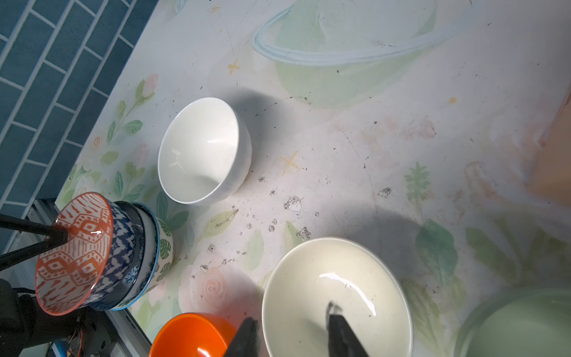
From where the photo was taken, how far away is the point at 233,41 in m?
0.390

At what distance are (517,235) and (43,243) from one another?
0.460 meters

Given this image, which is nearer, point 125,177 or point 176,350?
point 176,350

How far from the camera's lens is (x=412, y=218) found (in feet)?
0.741

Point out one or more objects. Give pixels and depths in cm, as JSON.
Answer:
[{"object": "green leaf bowl", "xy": [165, 242], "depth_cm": 29.0}, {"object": "pale green bowl", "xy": [535, 344], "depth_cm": 17.0}]

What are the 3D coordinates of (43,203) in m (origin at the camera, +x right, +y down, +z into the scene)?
(-0.543, 0.053, 0.524)

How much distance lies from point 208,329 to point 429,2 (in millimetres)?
418

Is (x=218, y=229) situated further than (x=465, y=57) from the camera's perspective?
Yes

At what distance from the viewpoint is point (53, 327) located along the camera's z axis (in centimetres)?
31.7

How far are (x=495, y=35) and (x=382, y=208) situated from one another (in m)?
0.194

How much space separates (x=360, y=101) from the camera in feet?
0.911

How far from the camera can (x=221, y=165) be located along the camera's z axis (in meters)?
0.327

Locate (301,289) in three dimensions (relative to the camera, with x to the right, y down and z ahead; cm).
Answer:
(1.6, 10.4, 23.0)

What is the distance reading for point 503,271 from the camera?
189 mm

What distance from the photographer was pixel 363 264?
205 millimetres

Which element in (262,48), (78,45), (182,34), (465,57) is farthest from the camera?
(78,45)

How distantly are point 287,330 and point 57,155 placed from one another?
63.0 centimetres

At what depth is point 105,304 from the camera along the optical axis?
0.805ft
